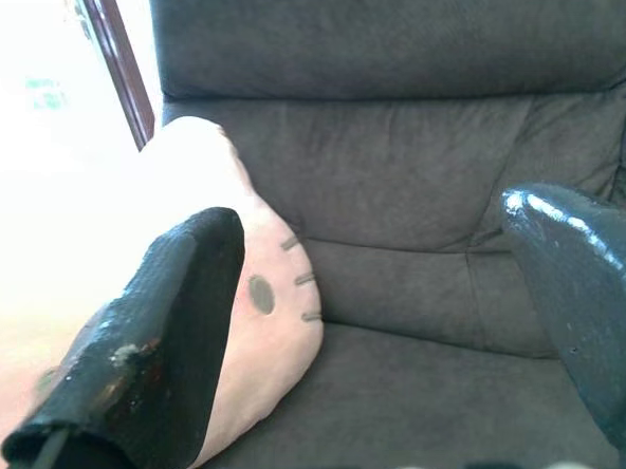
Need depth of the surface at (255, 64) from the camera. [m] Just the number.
0.574

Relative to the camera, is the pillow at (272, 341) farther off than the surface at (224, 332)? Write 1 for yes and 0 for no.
1

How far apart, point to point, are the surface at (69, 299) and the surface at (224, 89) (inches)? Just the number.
15.5

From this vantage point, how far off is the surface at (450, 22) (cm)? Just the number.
45.1

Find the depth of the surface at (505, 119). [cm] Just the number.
48.3

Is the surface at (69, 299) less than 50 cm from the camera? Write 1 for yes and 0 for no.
1

